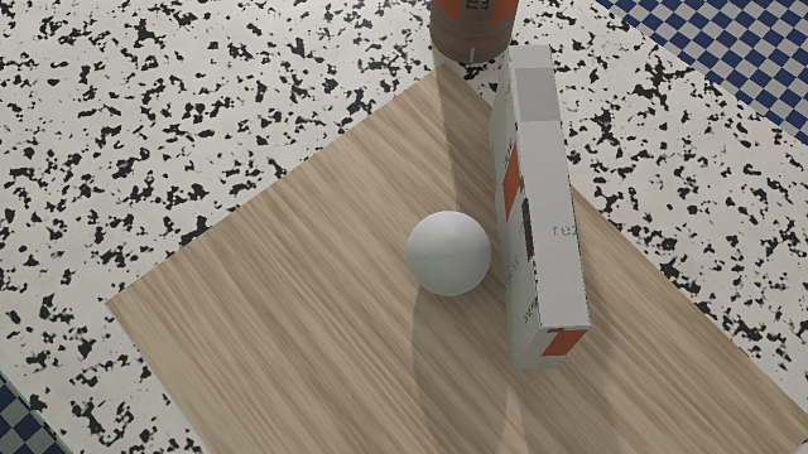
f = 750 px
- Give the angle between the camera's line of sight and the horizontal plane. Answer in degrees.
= 67
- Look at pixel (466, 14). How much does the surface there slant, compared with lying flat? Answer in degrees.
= 90
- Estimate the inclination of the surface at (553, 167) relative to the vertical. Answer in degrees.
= 90
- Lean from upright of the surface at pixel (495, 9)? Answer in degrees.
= 0
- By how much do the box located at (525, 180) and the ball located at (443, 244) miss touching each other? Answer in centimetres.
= 1
